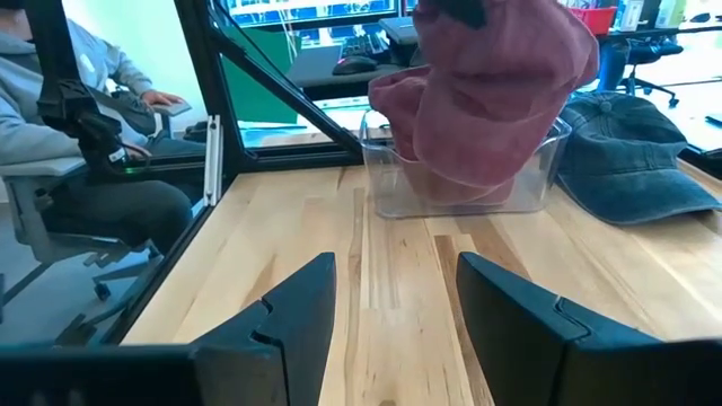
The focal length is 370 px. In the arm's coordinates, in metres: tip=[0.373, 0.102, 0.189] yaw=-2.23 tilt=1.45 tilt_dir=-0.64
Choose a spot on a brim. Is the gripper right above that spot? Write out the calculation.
Brim: pixel (635, 197)
Spot straight below the gripper: below the picture
Gap right in the picture ~ 0.290 m
Gap up in the picture ~ 0.300 m
Picture right, in the arm's axes = (cos(yaw), sin(yaw)) = (cos(-2.23), sin(-2.23)) = (-0.612, -0.790)
Picture up, in the arm's axes = (-sin(yaw), cos(yaw)) = (0.790, -0.612)
Move = gap right * picture right + gap up * picture up = 0.290 * (-0.612, -0.790) + 0.300 * (0.790, -0.612) = (0.060, -0.413) m
New position = tip + move = (0.373, 0.102) + (0.060, -0.413) = (0.433, -0.311) m
Length of the move = sqrt(0.060**2 + (-0.413)**2) = 0.417 m
Lined up (within 0.02 m)? 0.417 >= 0.02, so no
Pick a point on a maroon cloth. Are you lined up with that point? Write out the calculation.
Maroon cloth: pixel (469, 106)
Spot straight below the gripper: below the picture
Gap right in the picture ~ 0.090 m
Gap up in the picture ~ 0.289 m
Picture right, in the arm's axes = (cos(yaw), sin(yaw)) = (cos(-2.23), sin(-2.23)) = (-0.612, -0.790)
Picture up, in the arm's axes = (-sin(yaw), cos(yaw)) = (0.790, -0.612)
Move = gap right * picture right + gap up * picture up = 0.090 * (-0.612, -0.790) + 0.289 * (0.790, -0.612) = (0.173, -0.248) m
New position = tip + move = (0.373, 0.102) + (0.173, -0.248) = (0.546, -0.146) m
Length of the move = sqrt(0.173**2 + (-0.248)**2) = 0.302 m
Lined up (within 0.02 m)? 0.302 >= 0.02, so no
